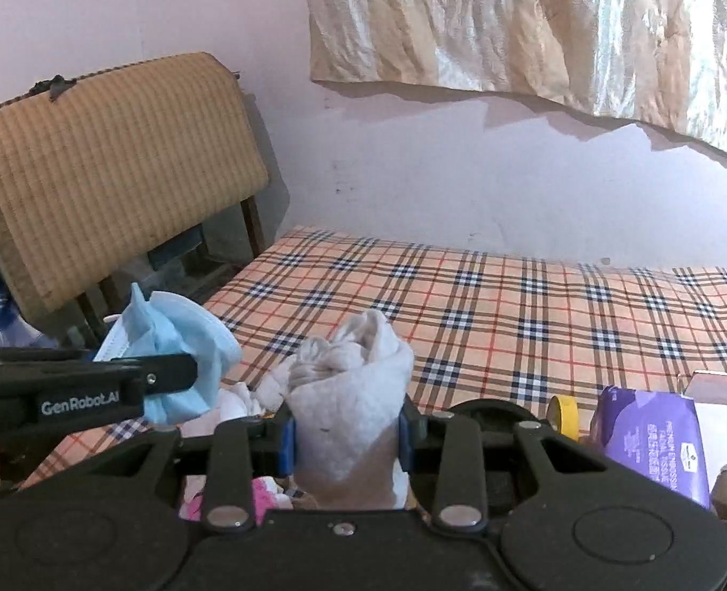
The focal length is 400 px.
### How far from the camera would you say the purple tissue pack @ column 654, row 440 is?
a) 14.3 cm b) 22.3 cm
b

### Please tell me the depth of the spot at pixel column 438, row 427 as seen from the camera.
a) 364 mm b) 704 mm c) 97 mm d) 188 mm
c

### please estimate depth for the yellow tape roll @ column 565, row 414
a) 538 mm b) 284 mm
b

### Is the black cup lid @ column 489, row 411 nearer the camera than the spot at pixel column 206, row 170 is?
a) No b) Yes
b

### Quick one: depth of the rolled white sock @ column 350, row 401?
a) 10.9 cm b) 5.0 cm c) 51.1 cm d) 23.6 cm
a

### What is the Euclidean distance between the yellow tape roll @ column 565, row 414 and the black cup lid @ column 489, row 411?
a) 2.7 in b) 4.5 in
b

